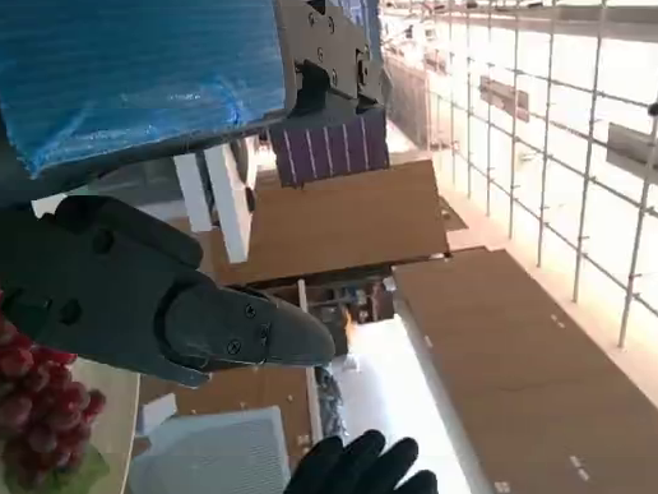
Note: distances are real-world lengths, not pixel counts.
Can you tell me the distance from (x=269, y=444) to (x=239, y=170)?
2.907ft

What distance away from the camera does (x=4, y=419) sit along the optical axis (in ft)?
0.967

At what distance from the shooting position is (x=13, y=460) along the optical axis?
32.1cm

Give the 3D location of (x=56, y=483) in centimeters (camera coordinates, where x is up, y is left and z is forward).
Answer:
(-16.6, 19.1, 34.1)

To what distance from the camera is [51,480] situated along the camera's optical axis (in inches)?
13.30

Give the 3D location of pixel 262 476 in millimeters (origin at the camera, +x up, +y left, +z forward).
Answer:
(-431, 126, 940)

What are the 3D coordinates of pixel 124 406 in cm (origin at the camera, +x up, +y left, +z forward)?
(-13.5, 17.3, 41.6)

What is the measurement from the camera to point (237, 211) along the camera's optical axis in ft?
4.887

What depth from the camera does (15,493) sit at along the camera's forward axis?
12.56 inches

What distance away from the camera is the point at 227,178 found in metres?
1.423

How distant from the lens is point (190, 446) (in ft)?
3.041

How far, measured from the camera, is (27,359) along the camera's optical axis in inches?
11.48

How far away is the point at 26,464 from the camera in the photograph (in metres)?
0.323
